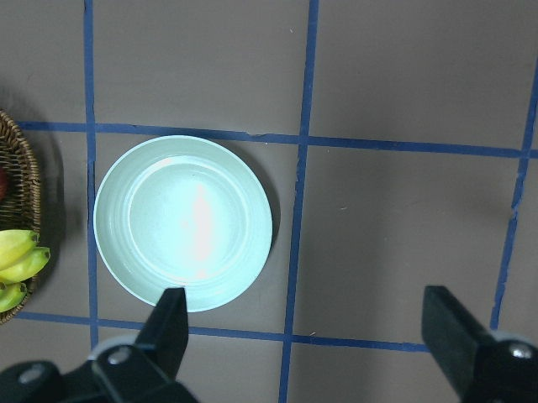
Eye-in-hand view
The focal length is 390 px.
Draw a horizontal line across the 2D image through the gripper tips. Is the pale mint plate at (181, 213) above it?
yes
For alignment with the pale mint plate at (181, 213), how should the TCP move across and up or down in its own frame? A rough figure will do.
left 12 centimeters and down 4 centimeters
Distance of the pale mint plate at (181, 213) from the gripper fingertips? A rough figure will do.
31 centimeters
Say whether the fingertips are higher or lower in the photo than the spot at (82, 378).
higher
